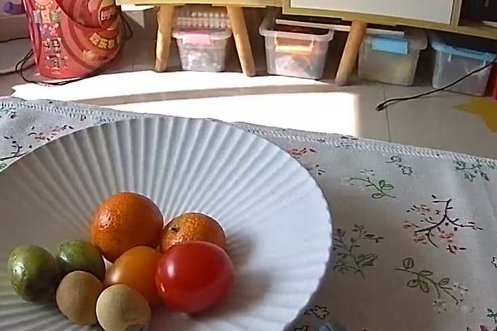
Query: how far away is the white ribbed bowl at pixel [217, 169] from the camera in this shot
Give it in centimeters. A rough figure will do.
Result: About 32 centimeters
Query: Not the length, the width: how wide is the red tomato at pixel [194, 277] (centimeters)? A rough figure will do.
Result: About 4 centimeters
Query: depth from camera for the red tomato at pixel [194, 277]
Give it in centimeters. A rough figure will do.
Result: About 23 centimeters
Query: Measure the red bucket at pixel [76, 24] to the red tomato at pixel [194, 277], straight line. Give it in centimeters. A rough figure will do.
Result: About 112 centimeters
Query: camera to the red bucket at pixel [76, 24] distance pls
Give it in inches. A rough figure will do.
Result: About 46 inches
